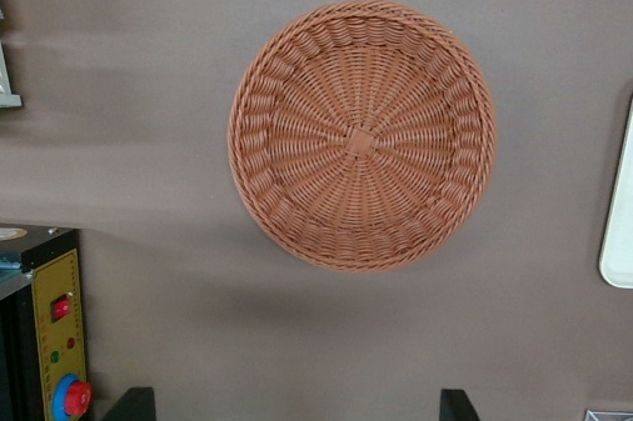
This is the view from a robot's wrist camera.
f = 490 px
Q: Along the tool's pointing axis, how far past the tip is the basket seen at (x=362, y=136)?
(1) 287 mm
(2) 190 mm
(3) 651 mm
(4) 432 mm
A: 4
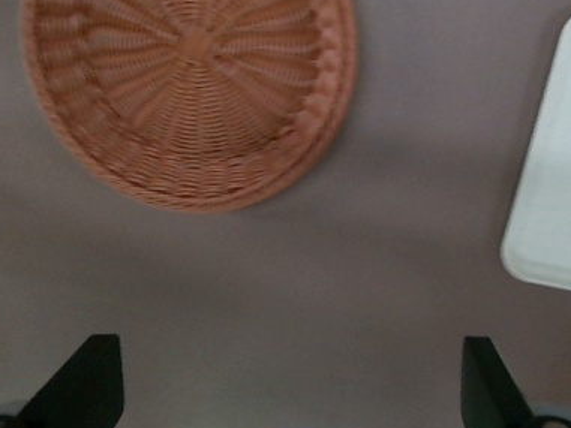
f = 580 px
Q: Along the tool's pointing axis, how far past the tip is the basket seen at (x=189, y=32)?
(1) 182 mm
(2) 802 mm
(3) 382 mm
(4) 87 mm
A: 3
